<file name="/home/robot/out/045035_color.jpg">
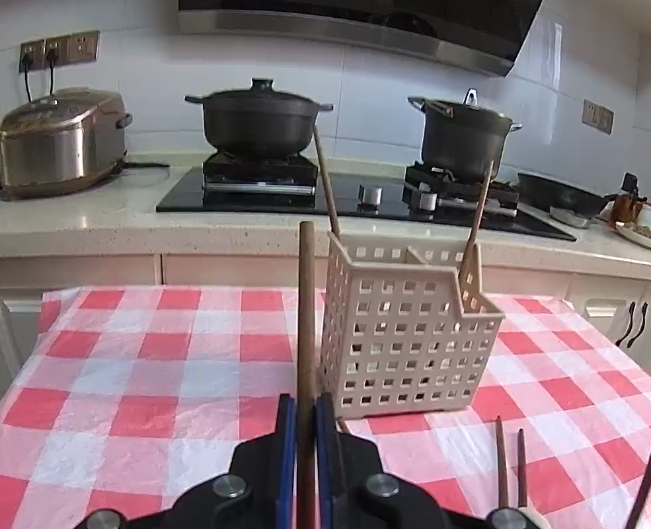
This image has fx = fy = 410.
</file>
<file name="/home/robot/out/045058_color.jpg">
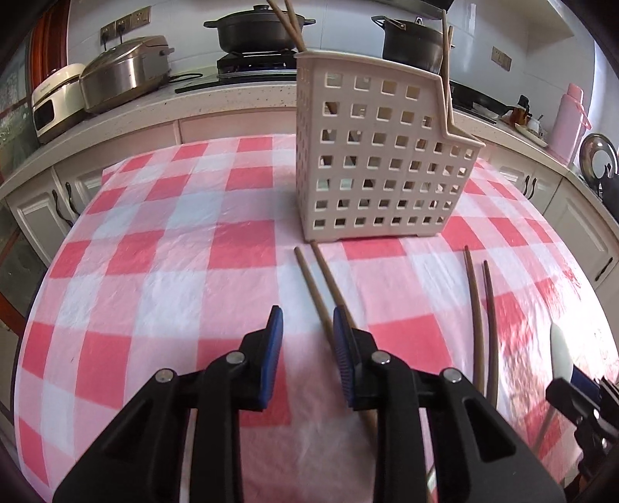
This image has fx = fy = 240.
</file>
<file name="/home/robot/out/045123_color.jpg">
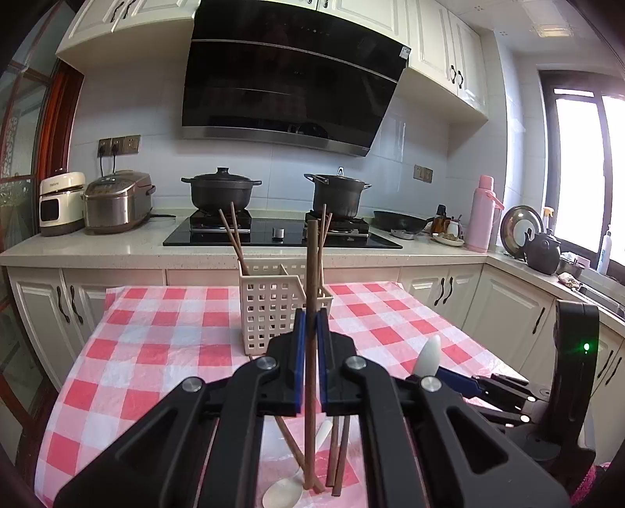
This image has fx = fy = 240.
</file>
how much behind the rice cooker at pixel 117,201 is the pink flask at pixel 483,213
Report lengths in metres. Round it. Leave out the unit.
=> 0.35
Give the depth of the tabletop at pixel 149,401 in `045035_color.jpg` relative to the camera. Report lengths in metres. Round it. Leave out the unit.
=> 0.33
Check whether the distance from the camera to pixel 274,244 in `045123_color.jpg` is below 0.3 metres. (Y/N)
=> N
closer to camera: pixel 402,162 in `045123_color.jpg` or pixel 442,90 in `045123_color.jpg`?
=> pixel 442,90 in `045123_color.jpg`
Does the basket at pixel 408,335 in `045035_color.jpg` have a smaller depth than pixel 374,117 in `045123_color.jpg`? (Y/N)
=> Y
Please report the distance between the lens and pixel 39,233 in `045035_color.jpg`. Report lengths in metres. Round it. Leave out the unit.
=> 0.47
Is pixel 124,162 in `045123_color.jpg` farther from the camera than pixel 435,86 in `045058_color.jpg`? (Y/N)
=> Y
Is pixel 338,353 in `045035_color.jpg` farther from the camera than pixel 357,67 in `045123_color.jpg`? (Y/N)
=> N
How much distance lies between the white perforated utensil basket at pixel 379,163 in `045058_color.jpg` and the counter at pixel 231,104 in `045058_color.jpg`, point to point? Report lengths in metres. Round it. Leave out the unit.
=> 0.30
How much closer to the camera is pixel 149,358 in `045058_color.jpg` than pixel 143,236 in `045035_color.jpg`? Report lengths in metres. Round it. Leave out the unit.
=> 0.38
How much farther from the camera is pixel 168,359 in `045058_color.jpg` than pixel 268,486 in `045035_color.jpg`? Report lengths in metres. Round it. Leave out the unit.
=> 0.05
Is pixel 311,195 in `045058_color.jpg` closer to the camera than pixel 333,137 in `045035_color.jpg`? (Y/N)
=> Y
